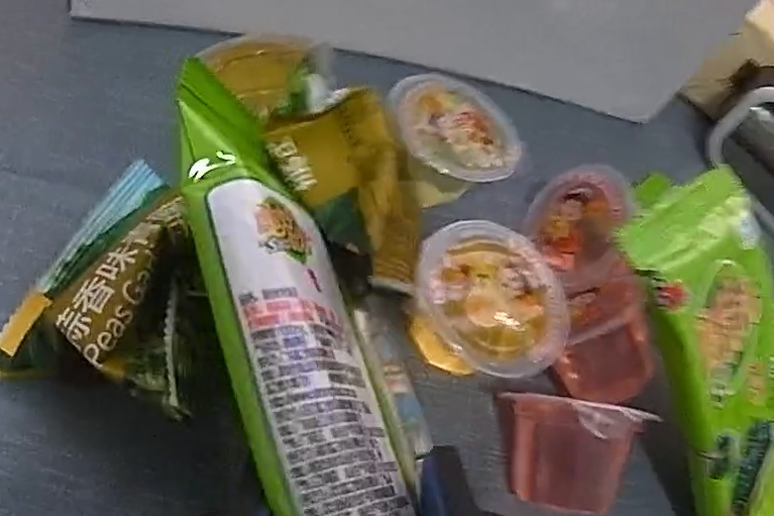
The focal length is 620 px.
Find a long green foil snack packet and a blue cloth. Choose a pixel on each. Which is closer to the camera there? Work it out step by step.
Long green foil snack packet: pixel (306, 400), depth ~ 10.9 cm
Blue cloth: pixel (48, 491), depth ~ 13.3 cm
Depths: 10.9 < 13.3
Answer: long green foil snack packet
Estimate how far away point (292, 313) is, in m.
0.116
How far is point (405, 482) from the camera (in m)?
0.114
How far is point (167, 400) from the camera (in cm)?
13.0
